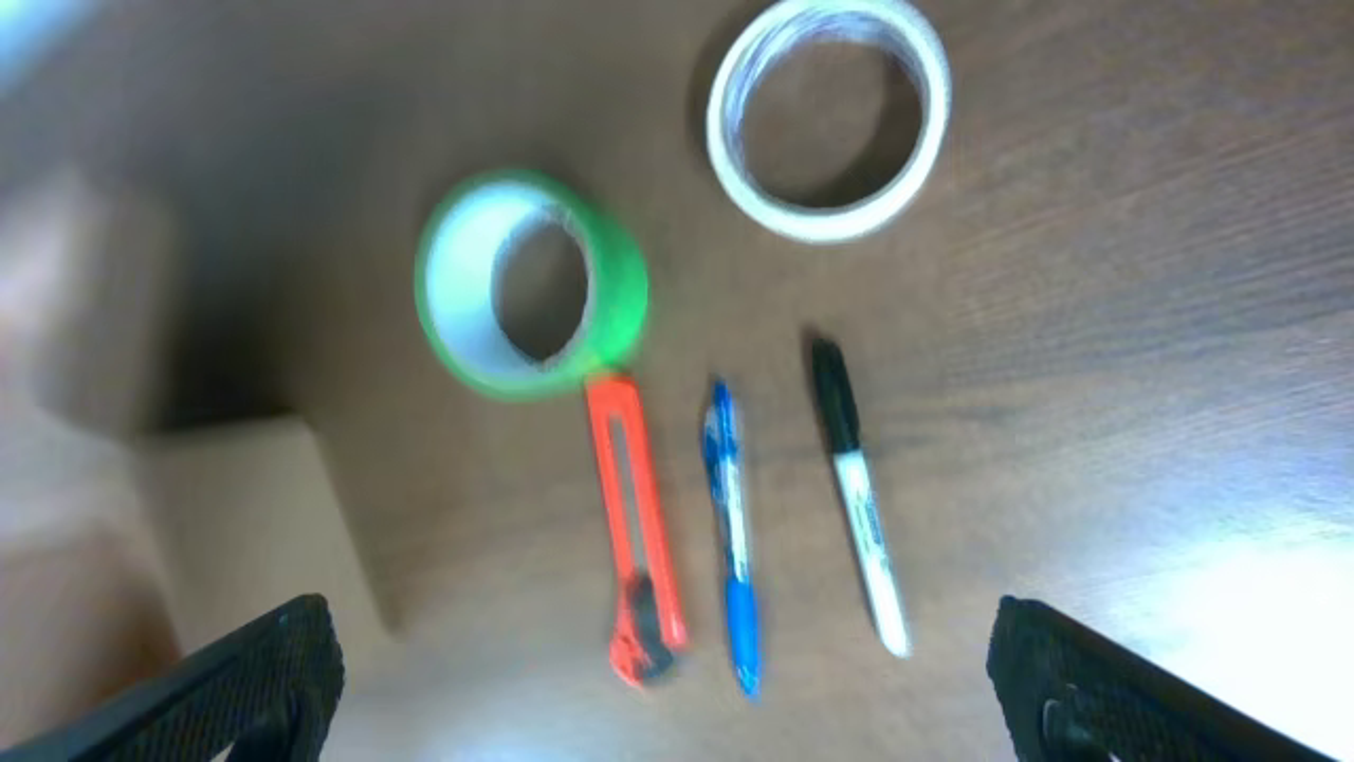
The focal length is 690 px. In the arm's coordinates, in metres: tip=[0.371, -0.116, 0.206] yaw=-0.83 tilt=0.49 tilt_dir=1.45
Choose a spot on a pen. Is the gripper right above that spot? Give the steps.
Pen: at (834, 398)
Spot straight below the gripper: (835, 433)
Gap right in the image ≈ -0.001 m
Gap up in the image ≈ 0.014 m
Image right, in the arm's axes = (cos(yaw), sin(yaw)) = (cos(-0.83), sin(-0.83)) = (0.675, -0.738)
Image up, in the arm's axes = (-sin(yaw), cos(yaw)) = (0.738, 0.675)
Move = gap right × image right + gap up × image up = -0.001 × (0.675, -0.738) + 0.014 × (0.738, 0.675) = (0.010, 0.010) m
Target = tip + move = (0.371, -0.116) + (0.010, 0.010) = (0.381, -0.106) m
Distance to move = √(0.010² + 0.010²) = 0.014 m
Lined up (within 0.02 m)? 0.014 < 0.02, so yes
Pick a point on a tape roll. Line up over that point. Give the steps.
Tape roll: at (500, 204)
Spot straight below the gripper: (835, 433)
Gap right in the image ≈ -0.137 m
Gap up in the image ≈ 0.095 m
Image right, in the arm's axes = (cos(yaw), sin(yaw)) = (cos(-0.83), sin(-0.83)) = (0.675, -0.738)
Image up, in the arm's axes = (-sin(yaw), cos(yaw)) = (0.738, 0.675)
Move = gap right × image right + gap up × image up = -0.137 × (0.675, -0.738) + 0.095 × (0.738, 0.675) = (-0.022, 0.165) m
Target = tip + move = (0.371, -0.116) + (-0.022, 0.165) = (0.349, 0.049) m
Distance to move = √((-0.022)² + 0.165²) = 0.166 m
Lined up before the move (within 0.02 m)? 0.166 ≥ 0.02, so no
